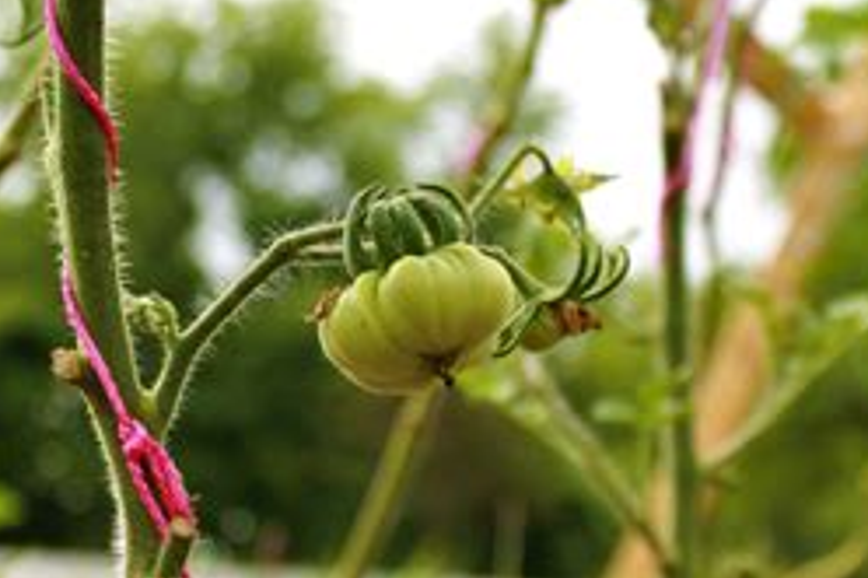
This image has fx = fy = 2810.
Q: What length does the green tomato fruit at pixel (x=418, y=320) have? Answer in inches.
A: It's about 1.8 inches long.
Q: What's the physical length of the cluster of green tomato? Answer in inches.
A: Somewhere around 2.7 inches.
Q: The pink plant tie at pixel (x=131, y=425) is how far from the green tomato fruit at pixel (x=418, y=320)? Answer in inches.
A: It's about 3.1 inches.
